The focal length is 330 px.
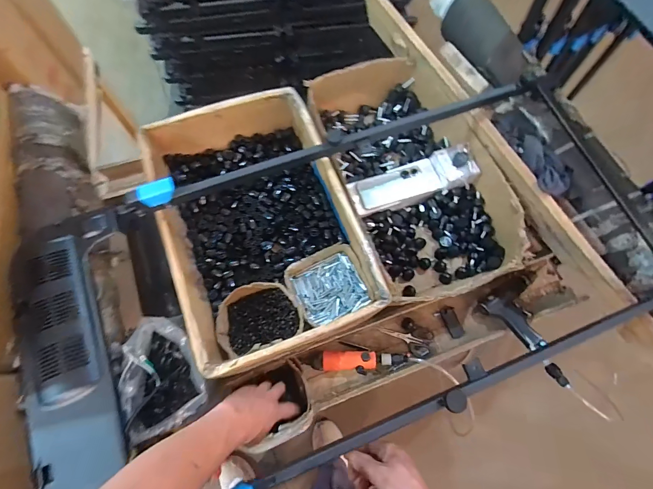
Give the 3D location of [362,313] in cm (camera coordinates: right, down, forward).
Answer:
(6.2, 12.1, 57.2)

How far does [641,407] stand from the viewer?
37.13 inches

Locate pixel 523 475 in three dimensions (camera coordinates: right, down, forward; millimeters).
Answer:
(786, 923, 1314)

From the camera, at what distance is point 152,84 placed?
1.836 meters

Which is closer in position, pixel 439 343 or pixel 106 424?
pixel 106 424

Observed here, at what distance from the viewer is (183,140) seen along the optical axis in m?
0.710

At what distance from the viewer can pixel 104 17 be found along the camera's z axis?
1742 millimetres

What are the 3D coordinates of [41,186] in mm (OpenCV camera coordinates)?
(-547, -111, 629)

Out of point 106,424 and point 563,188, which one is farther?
point 563,188

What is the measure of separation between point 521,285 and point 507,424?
0.901m

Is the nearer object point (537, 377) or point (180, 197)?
point (180, 197)

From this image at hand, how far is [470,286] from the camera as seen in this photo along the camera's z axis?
2.062 feet

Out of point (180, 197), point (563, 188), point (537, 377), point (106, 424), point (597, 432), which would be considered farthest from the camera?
point (537, 377)

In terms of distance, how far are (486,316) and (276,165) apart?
615mm

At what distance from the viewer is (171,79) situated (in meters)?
1.403

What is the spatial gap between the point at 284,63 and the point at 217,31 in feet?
1.043

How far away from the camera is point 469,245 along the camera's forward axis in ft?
2.516

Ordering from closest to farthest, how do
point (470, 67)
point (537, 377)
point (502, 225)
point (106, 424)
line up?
point (106, 424) → point (502, 225) → point (470, 67) → point (537, 377)

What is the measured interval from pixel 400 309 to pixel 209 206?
50.4 centimetres

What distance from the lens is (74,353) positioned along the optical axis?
18.93 inches

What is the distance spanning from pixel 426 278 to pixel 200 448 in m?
0.572

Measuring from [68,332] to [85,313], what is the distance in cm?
3.2

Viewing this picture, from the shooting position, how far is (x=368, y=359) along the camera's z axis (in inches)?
28.26
